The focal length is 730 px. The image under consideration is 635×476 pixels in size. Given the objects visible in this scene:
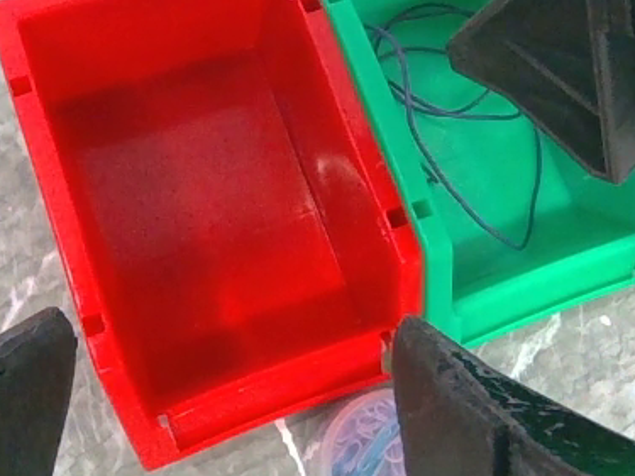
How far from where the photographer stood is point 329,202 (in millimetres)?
321

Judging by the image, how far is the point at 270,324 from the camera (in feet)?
1.073

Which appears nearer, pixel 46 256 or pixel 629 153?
pixel 629 153

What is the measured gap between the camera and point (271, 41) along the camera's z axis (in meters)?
0.324

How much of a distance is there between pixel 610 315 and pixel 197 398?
0.674 ft

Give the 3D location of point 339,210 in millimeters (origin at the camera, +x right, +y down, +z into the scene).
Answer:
(9, -11, 312)

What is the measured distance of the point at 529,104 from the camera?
233mm

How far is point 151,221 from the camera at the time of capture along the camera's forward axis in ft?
1.074

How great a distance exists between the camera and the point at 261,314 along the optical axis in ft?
1.074

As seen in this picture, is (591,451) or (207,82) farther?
(207,82)

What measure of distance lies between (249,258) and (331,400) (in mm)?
73

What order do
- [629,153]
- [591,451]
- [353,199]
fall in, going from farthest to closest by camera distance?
[353,199] > [629,153] > [591,451]

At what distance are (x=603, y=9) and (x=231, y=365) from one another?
0.695 ft

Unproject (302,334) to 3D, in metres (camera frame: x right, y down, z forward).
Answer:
(-0.008, 0.043, 0.328)

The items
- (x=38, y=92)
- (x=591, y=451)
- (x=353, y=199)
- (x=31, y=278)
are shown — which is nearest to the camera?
(x=591, y=451)

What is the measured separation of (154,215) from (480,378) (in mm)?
243

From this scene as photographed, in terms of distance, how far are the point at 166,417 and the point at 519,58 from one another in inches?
6.86

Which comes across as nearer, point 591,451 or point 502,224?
point 591,451

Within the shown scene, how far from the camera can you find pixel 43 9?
0.258 meters

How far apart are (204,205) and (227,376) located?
0.078 meters

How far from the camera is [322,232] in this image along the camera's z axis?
0.340 metres

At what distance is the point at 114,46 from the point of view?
11.84 inches

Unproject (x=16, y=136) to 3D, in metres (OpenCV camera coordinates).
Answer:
(-0.139, -0.047, 0.326)
